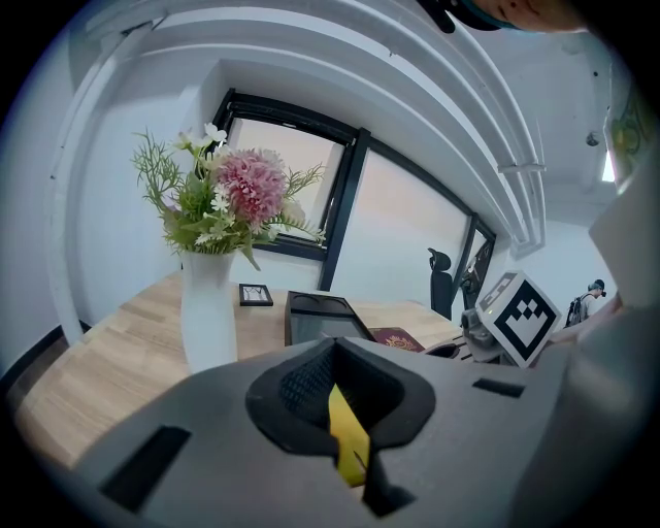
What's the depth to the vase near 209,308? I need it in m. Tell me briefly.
The depth of the vase near 209,308 is 0.174 m.
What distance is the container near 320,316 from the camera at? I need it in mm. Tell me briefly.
From the lens, the container near 320,316 is about 425 mm away.
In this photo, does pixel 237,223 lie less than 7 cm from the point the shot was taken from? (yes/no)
no
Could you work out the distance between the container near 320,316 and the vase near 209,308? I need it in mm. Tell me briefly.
The straight-line distance between the container near 320,316 and the vase near 209,308 is 297 mm.
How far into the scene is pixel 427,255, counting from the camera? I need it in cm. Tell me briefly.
The range from the camera to pixel 427,255 is 140.1 cm.
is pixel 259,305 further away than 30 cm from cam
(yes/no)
yes
